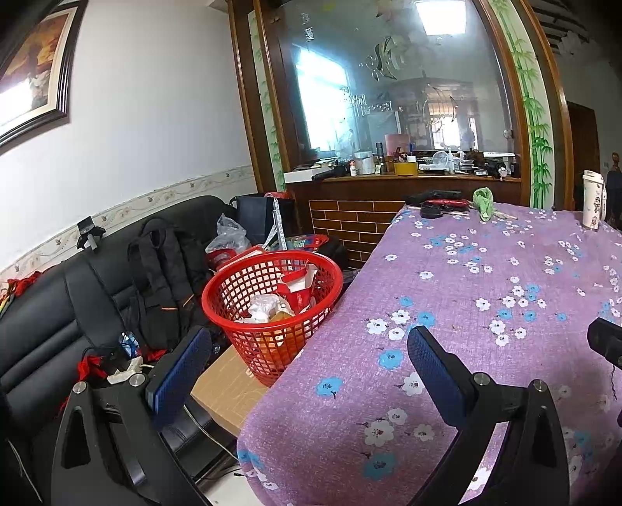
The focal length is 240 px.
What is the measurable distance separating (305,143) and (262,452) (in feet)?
4.884

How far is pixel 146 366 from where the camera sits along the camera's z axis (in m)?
0.632

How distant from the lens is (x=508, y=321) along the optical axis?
0.701ft

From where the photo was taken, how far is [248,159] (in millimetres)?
1676

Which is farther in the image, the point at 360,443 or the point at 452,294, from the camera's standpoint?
the point at 452,294

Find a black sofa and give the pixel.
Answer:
(58,311)

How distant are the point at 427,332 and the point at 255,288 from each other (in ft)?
1.223

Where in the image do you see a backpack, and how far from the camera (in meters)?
[163, 280], 0.735 meters

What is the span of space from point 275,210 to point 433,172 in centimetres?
76.7

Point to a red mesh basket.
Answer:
(271, 308)

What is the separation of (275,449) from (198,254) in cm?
79.6

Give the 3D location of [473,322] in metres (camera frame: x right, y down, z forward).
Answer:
(0.199, 0.077, 0.234)

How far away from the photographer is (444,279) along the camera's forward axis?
331 mm

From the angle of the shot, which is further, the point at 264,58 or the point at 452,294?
the point at 264,58

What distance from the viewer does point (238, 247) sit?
1091 mm

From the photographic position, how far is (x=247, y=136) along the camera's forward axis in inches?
53.22

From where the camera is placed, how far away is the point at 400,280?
13.77 inches

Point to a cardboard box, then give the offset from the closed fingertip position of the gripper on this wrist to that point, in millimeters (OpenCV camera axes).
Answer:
(229, 389), offset (-145, 201, 241)

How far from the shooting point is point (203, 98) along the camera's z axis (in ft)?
4.146

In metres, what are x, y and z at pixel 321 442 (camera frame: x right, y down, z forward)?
(0.009, 0.143, 0.146)

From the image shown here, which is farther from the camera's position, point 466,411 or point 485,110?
point 485,110
